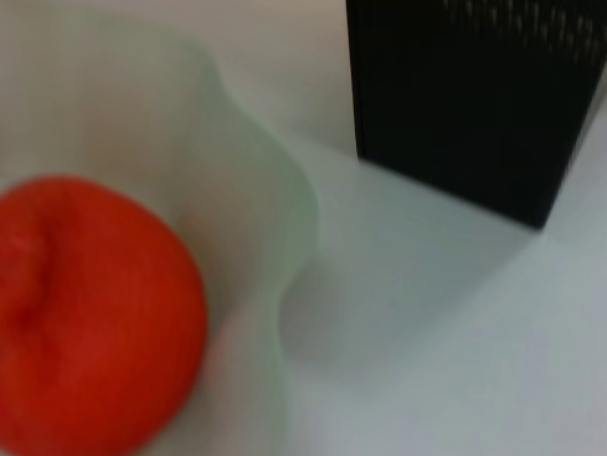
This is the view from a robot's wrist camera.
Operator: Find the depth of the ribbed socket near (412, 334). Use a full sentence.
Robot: I can't spot any ribbed socket.
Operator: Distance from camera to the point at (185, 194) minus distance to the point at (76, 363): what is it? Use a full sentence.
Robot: The extra depth of the point at (185, 194) over the point at (76, 363) is 0.058 metres.
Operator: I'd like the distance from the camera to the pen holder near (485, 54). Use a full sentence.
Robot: The z-distance from the camera to the pen holder near (485, 54) is 0.201 metres.
